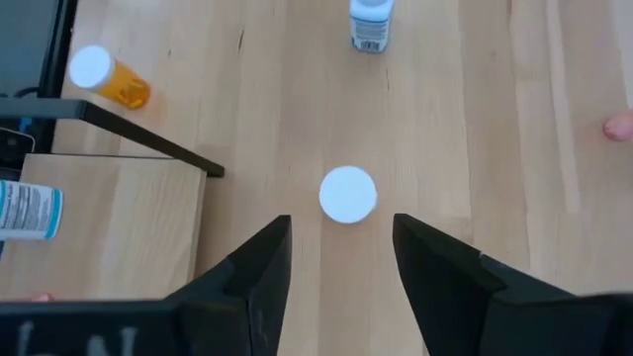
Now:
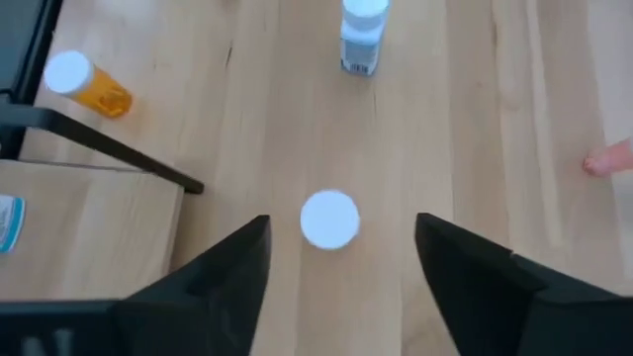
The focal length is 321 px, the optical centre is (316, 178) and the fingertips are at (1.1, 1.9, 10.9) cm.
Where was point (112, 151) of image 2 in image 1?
[140, 139]
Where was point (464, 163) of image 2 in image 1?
[478, 137]
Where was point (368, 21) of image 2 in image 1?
out of view
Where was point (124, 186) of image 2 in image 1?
[150, 173]
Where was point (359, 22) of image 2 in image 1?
out of view
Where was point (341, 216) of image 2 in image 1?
[359, 191]
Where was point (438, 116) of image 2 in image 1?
[451, 89]
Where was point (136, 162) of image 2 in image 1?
[163, 149]
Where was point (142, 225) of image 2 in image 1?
[170, 210]
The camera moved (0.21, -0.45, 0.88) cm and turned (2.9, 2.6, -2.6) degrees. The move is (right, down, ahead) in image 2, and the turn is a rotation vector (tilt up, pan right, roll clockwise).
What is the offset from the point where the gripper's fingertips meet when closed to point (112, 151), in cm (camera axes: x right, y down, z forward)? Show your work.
Same point in image 1: (140, 139)
Lens distortion: small, but the point shifts too little to triangulate reliably
Estimated depth ≈ 19.9 cm
Right of the camera ≈ -12.8 cm
Down from the camera ≈ -1.7 cm
From the fingertips = (right, down, depth) - fingertips = (-12.8, -1.7, 19.9) - (1.1, 1.9, 10.9) = (-13.9, -3.6, 9.0) cm
Between the fingers? no
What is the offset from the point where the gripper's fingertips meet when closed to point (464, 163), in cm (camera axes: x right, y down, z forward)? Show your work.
Same point in image 1: (478, 137)
Lens distortion: small
Without the rotation = (478, 137) rotated by (-2.9, -2.6, 2.6) degrees = (461, 161)
Disparity in x = 461 - 464 = -3 px, too small to triangulate
Estimated depth ≈ 30.8 cm
Right of the camera = (x - centre x) * depth / focal length = (464 - 316) * 30.8 / 321 = 14.2 cm
Down from the camera = (y - centre y) * depth / focal length = (163 - 178) * 30.8 / 321 = -1.4 cm
From the fingertips = (right, down, depth) - fingertips = (14.2, -1.4, 30.8) - (1.1, 1.9, 10.9) = (13.1, -3.3, 19.9) cm
Between the fingers? no
